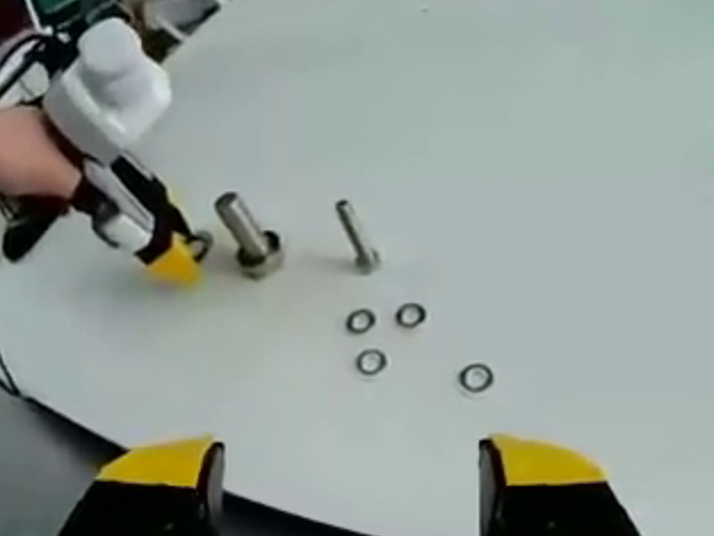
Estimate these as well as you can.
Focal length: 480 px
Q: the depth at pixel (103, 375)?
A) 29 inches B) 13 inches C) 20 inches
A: B) 13 inches
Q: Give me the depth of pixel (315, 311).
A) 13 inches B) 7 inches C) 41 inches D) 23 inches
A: A) 13 inches
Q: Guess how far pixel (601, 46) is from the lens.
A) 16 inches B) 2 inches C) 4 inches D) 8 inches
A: A) 16 inches
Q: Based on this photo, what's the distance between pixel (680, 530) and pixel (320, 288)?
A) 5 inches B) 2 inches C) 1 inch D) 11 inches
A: D) 11 inches
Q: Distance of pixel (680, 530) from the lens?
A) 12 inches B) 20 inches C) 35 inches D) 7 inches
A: D) 7 inches
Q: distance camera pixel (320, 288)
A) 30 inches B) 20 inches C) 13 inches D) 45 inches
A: C) 13 inches
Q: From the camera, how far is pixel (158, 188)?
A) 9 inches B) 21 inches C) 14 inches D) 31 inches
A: C) 14 inches
